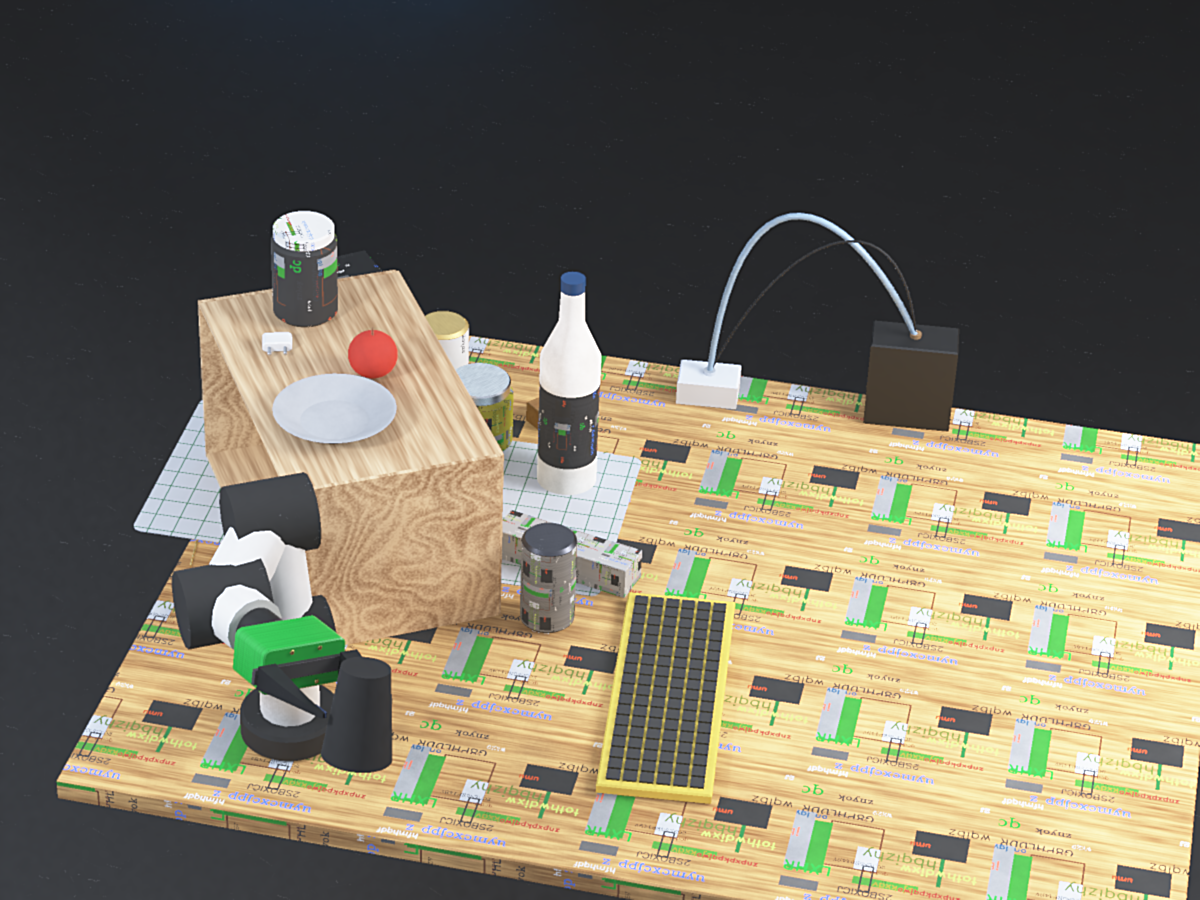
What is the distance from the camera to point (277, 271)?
3.76m

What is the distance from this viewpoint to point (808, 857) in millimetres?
3388

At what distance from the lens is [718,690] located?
359.7cm

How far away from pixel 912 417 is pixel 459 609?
729 millimetres

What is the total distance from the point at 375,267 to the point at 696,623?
2.167ft

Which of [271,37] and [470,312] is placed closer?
[470,312]

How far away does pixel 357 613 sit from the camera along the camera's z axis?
364.3 cm

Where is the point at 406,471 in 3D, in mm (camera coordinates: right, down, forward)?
(-223, 25, 3554)

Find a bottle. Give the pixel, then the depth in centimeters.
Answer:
[569, 398], 384.3 centimeters

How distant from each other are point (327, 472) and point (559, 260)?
86.67 inches

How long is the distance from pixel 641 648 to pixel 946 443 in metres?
0.62

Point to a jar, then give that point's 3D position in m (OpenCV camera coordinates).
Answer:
[304, 269], at (-0.358, -0.219, 3.743)

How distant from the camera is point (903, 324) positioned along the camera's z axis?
405.5 cm

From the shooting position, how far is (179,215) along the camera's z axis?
578.9cm

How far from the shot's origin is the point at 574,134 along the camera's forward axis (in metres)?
6.09

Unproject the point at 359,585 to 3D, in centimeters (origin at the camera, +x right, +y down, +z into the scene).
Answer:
(-28.2, 15.9, 362.0)

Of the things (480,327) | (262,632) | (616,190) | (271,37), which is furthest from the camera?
(271,37)

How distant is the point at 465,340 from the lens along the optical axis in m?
4.02

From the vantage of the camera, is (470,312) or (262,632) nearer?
(262,632)
